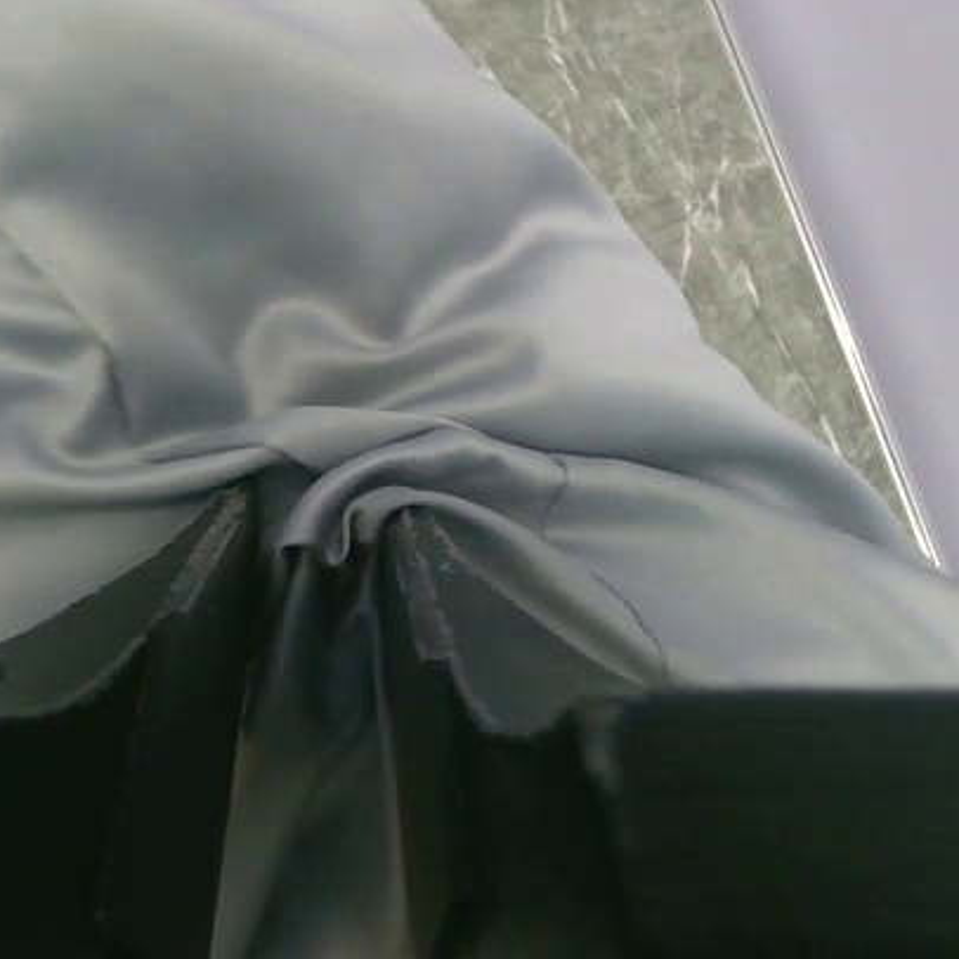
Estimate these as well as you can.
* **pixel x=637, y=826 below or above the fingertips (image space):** below
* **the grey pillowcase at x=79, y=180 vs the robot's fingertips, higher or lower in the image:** higher
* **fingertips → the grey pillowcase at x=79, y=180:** 8 cm
